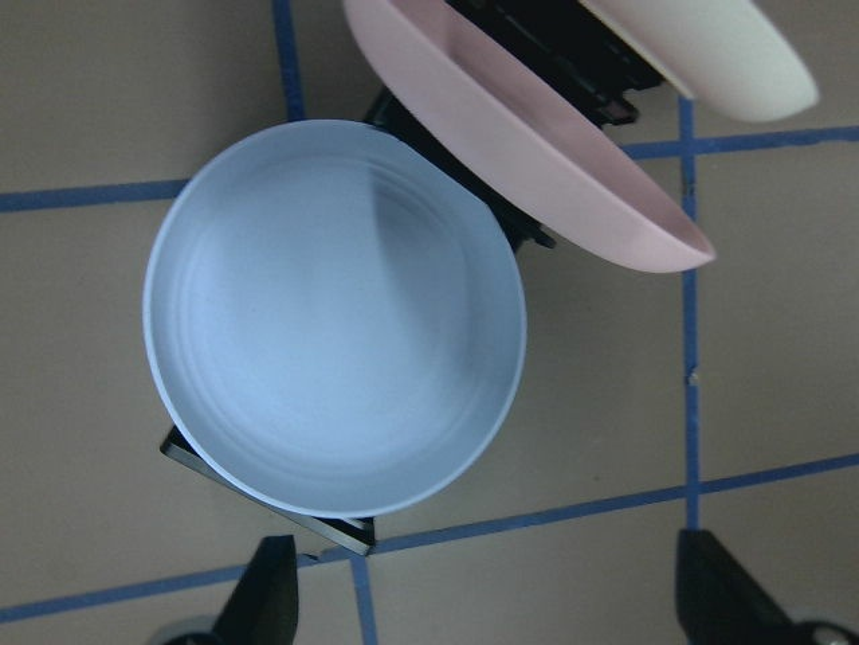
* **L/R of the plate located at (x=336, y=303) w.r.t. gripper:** Left.
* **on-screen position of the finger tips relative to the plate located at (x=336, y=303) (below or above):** Below.
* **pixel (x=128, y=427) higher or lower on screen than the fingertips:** Higher.
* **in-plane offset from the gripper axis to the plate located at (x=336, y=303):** 6.8 cm left, 4.9 cm up.
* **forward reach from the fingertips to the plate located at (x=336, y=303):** 20.1 cm.
